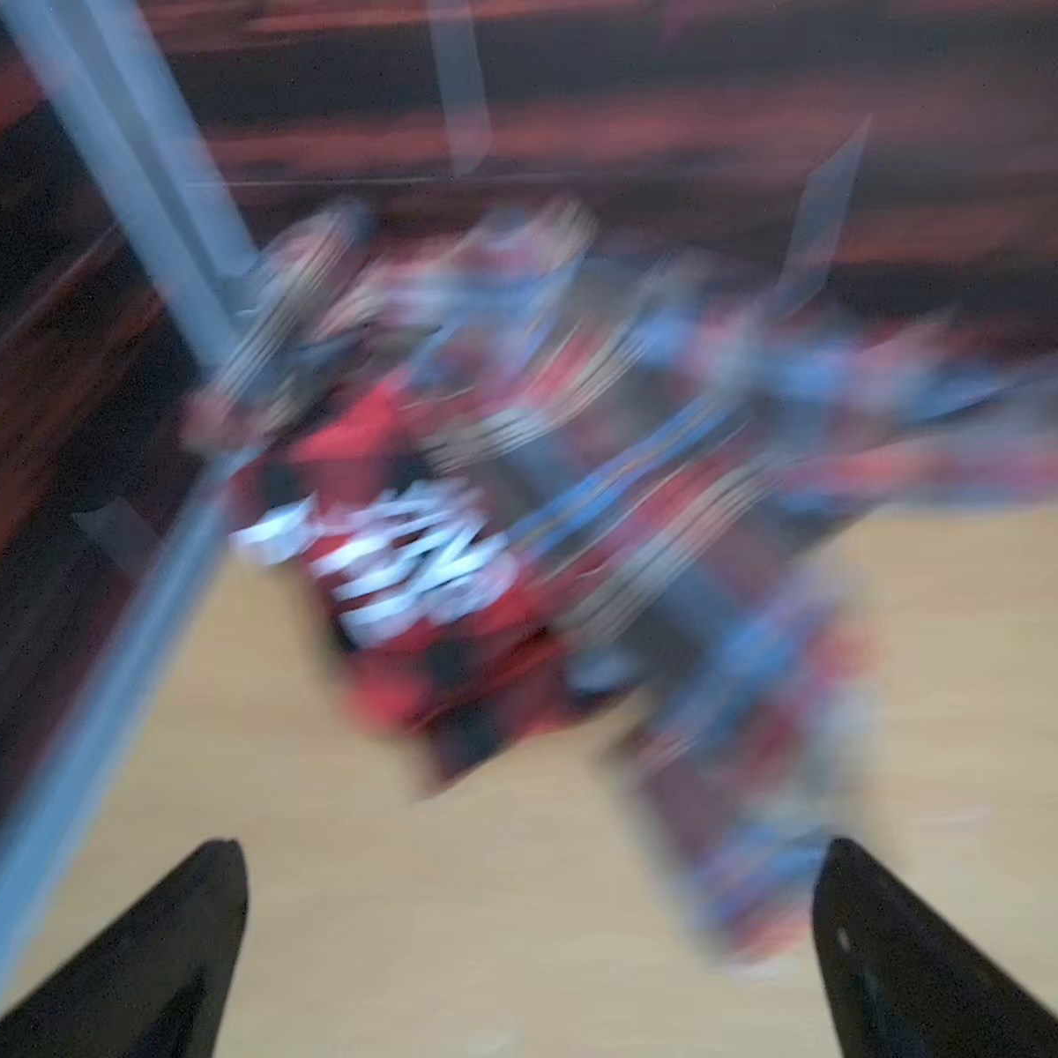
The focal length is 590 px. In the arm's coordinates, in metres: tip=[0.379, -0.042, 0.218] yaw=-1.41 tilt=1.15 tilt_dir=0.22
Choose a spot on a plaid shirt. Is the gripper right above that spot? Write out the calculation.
Plaid shirt: pixel (675, 424)
Spot straight below the gripper: (561, 980)
Error right in the picture: about 0.089 m
Error up in the picture: about 0.260 m
Picture right, in the arm's axes = (cos(yaw), sin(yaw)) = (cos(-1.41), sin(-1.41)) = (0.160, -0.987)
Picture up, in the arm's axes = (-sin(yaw), cos(yaw)) = (0.987, 0.160)
Move = error right * picture right + error up * picture up = 0.089 * (0.160, -0.987) + 0.260 * (0.987, 0.160) = (0.271, -0.046) m
Target = tip + move = (0.379, -0.042) + (0.271, -0.046) = (0.650, -0.088) m
Length of the move = sqrt(0.271^2 + (-0.046)^2) = 0.275 m
Lined up (within 0.02 m)? 0.275 >= 0.02, so no
